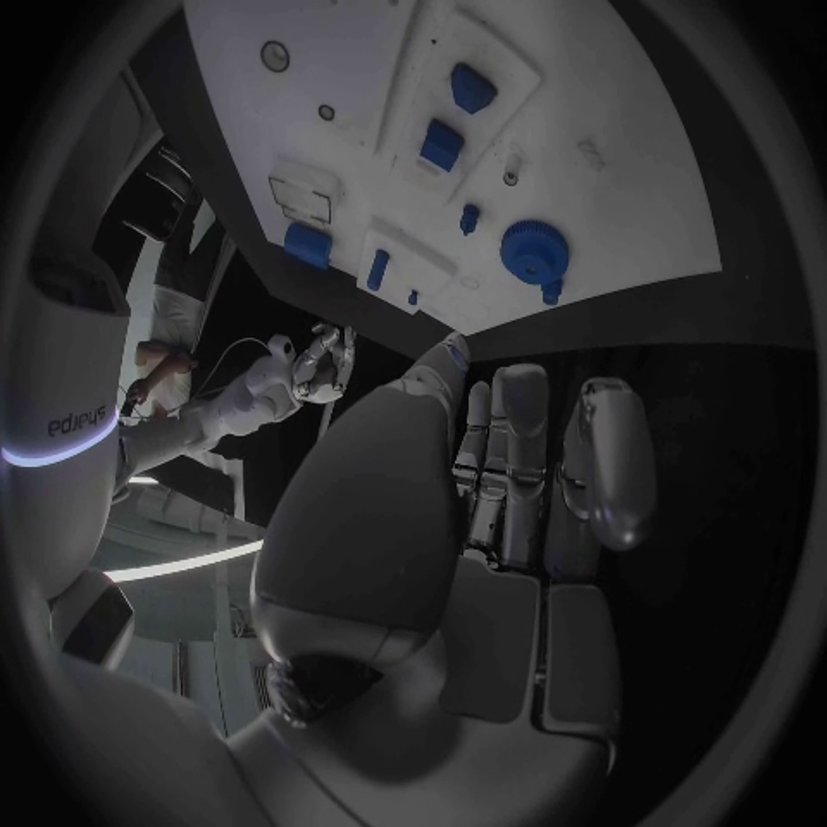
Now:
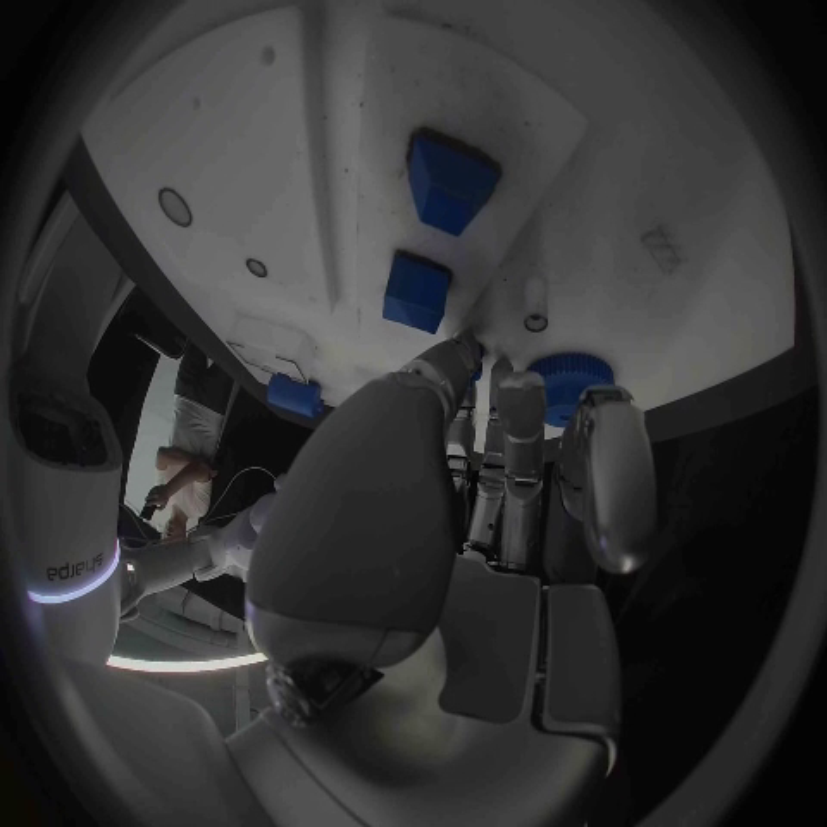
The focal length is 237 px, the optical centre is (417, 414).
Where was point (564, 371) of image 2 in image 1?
[530, 228]
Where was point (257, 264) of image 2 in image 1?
[328, 109]
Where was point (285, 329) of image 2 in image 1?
[322, 173]
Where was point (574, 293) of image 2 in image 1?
[537, 171]
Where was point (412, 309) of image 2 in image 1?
[439, 150]
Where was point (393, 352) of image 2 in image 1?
[409, 200]
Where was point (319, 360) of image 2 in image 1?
[341, 208]
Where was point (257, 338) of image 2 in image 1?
[297, 177]
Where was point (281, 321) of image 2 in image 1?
[321, 165]
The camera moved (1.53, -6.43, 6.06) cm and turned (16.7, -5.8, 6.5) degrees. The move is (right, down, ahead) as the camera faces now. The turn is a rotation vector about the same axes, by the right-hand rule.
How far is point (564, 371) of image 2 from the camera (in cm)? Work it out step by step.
Match in image 1: (530, 228)
Lens distortion: too large to triangulate
Depth ~ 11.7 cm
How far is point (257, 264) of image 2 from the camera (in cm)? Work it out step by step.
Match in image 1: (328, 109)
Lens distortion: too large to triangulate
Depth ~ 9.4 cm
